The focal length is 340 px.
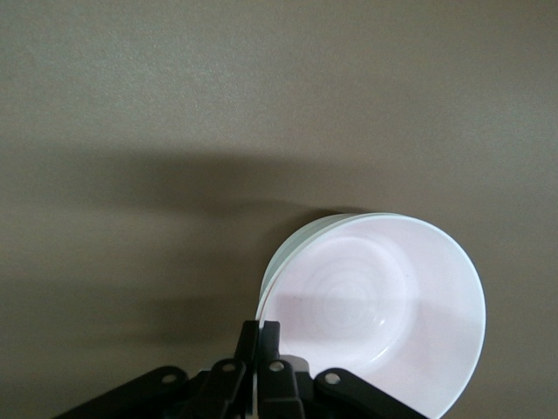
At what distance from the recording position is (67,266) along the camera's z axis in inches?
6.82

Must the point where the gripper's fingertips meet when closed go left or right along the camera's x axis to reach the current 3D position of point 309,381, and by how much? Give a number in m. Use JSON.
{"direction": "right", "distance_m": 0.020}

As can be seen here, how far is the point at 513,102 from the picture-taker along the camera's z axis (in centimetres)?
21.3

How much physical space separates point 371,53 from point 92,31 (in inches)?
5.43

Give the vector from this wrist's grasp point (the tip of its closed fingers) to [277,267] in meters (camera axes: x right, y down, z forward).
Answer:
(0.008, -0.037, -0.005)

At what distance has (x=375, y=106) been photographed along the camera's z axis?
19.1cm

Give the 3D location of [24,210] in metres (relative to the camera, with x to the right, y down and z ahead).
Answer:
(-0.124, -0.001, 0.162)

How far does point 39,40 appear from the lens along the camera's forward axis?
0.481ft

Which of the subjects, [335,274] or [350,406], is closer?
[350,406]

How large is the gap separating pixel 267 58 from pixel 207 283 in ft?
0.415

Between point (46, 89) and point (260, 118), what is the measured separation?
0.099 meters

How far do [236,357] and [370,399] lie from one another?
0.052 metres

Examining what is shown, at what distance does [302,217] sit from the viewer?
0.653 feet

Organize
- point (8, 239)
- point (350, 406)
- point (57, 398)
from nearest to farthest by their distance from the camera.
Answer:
point (350, 406), point (8, 239), point (57, 398)

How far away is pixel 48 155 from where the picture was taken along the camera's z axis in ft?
0.521

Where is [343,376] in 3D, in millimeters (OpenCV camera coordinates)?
(20, 53, 110)

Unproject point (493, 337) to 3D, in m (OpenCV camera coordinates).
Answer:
(0.163, 0.096, 0.258)

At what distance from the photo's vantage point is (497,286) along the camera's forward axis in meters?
0.247

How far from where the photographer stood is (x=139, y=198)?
0.175 m

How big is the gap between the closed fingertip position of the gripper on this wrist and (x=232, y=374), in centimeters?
5.3

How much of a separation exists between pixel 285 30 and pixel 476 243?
0.186 m

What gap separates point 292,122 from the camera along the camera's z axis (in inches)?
7.19

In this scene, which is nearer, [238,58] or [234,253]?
[238,58]

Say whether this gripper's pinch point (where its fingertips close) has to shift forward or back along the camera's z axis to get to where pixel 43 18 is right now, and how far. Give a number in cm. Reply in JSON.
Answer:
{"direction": "back", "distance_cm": 1.9}

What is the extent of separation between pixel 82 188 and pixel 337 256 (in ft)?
0.457

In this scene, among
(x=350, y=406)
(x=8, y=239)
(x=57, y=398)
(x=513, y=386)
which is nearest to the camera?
(x=350, y=406)

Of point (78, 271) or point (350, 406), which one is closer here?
point (350, 406)
